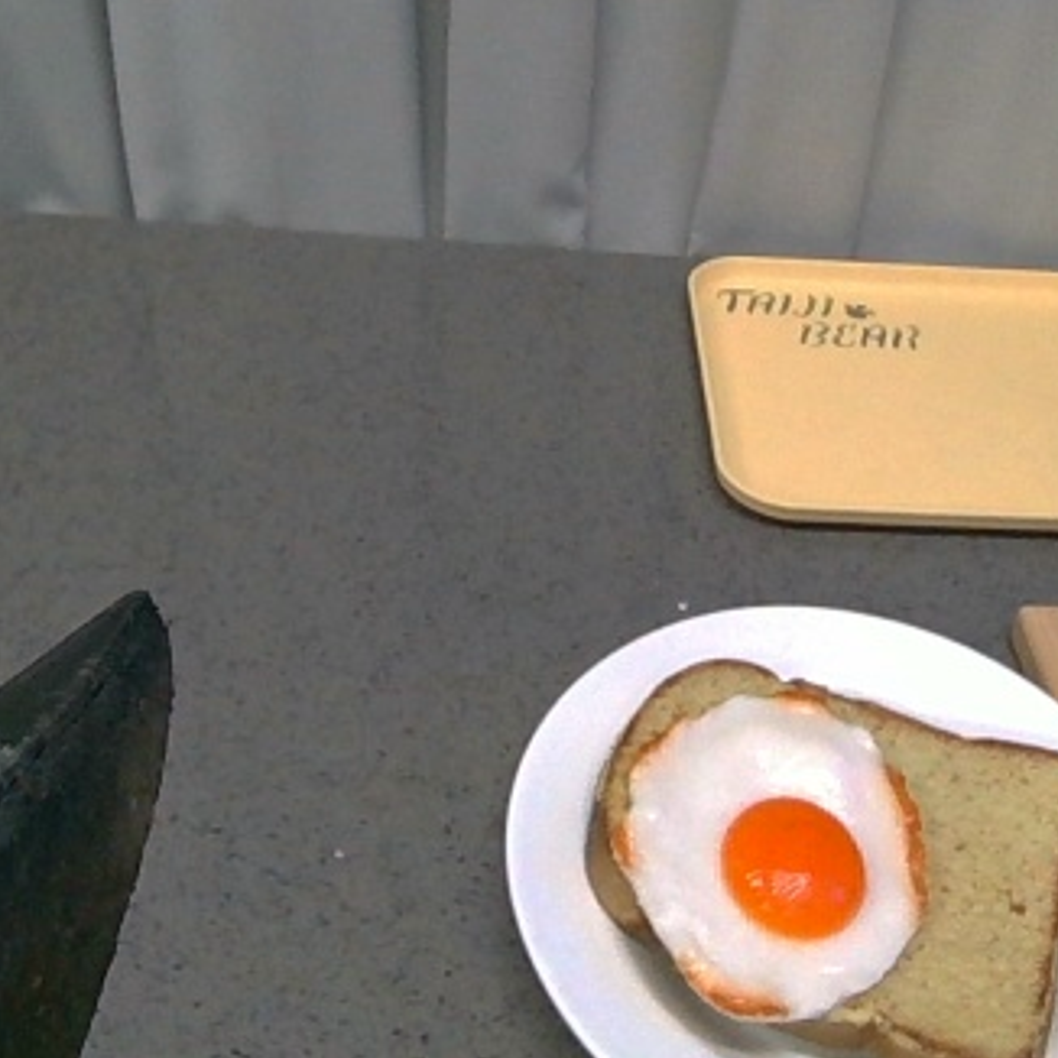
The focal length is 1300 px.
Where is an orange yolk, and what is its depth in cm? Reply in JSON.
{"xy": [790, 855], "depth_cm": 34.6}
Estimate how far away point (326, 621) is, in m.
0.493
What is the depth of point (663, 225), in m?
0.758
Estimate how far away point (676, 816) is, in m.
0.357
